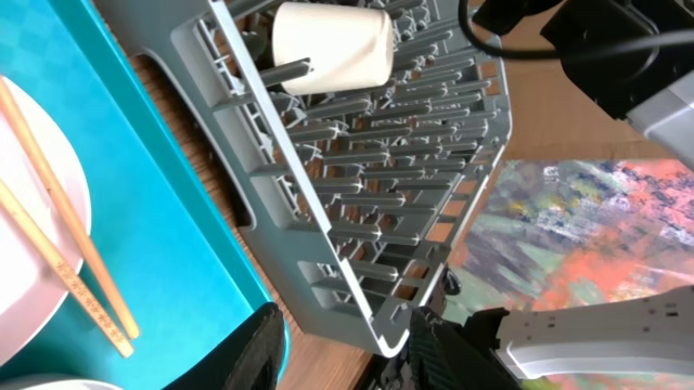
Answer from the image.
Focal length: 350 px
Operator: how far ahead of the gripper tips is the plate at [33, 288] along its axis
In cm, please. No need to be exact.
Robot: 8 centimetres ahead.
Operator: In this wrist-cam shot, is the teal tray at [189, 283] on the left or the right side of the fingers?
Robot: I'd say left.
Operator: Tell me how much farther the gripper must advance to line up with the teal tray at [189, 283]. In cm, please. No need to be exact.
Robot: Around 15 centimetres forward.
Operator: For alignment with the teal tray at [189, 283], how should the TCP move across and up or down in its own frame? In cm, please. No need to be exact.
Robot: Shift 13 centimetres left and 11 centimetres down.
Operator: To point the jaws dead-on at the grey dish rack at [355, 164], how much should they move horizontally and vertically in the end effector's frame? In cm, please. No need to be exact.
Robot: You'd move 1 centimetre right and 6 centimetres down.
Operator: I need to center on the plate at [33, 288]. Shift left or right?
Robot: Pretty sure it's left.
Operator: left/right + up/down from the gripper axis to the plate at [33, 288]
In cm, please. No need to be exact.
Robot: Shift 18 centimetres left and 6 centimetres down.
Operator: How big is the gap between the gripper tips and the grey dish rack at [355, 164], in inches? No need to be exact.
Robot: Approximately 11 inches.
